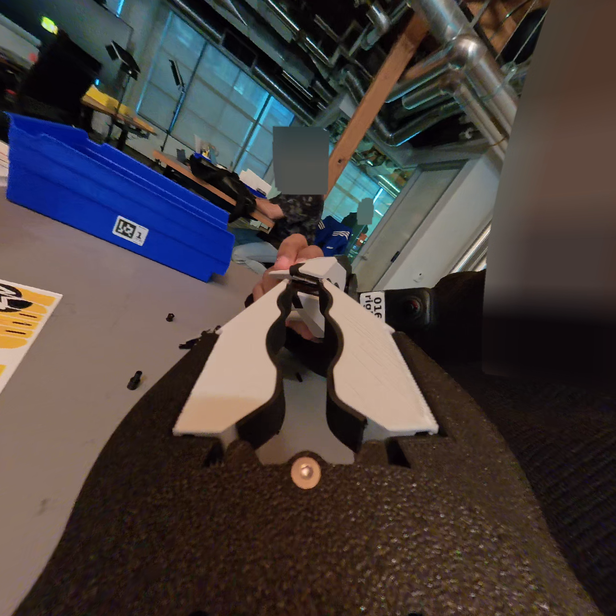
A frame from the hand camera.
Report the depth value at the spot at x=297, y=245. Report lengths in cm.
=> ~24.3 cm
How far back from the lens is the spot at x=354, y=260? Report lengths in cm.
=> ~426.3 cm
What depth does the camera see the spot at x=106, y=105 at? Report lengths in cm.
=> ~301.0 cm
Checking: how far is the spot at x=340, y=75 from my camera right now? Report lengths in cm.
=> ~336.4 cm
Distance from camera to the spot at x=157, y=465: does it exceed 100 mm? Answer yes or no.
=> no
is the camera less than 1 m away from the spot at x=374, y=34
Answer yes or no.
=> no
